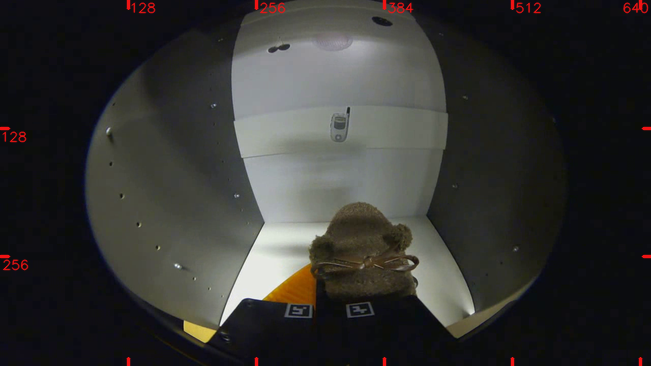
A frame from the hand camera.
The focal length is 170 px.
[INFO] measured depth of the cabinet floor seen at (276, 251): 25 cm
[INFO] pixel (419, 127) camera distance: 21 cm
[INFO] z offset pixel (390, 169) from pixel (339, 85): 7 cm
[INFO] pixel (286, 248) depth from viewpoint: 26 cm
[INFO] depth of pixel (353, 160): 25 cm
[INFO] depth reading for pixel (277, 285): 19 cm
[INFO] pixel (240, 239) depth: 23 cm
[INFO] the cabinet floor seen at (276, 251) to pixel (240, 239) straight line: 6 cm
